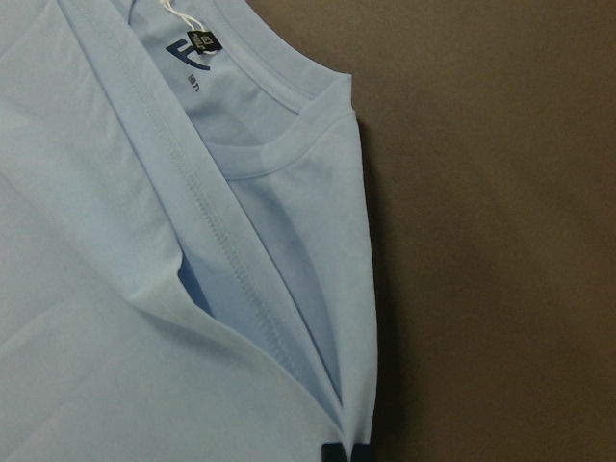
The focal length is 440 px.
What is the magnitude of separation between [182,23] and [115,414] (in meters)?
0.222

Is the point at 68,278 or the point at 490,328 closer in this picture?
the point at 490,328

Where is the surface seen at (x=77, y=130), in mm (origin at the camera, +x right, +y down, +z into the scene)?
(-141, -61, 271)

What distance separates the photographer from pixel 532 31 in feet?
0.660

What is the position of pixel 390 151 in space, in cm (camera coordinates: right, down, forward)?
(3.9, -3.8, 21.4)

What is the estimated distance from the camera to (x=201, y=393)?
22.4 cm

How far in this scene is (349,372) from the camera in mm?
168

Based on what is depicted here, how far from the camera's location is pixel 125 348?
24.4cm

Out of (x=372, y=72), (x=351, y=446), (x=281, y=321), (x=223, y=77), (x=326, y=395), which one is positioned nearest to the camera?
(x=351, y=446)

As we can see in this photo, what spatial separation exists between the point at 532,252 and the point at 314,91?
0.424ft

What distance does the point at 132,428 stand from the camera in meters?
0.236

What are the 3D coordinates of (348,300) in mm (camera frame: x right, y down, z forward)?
(17, 30, 185)

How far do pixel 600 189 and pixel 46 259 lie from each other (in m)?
0.293

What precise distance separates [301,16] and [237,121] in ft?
0.213

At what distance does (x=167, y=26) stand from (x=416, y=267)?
198mm

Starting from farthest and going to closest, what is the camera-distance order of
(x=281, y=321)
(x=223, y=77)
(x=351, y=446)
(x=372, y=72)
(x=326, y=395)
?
(x=223, y=77) → (x=372, y=72) → (x=281, y=321) → (x=326, y=395) → (x=351, y=446)

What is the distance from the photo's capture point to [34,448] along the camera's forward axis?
25.4 cm

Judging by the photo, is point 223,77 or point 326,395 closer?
point 326,395

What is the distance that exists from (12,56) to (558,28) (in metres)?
0.327

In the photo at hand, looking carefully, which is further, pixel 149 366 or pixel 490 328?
pixel 149 366

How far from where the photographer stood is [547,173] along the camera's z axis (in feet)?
0.634

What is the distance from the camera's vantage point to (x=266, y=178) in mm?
231

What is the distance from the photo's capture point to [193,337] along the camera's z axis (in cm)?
22.7
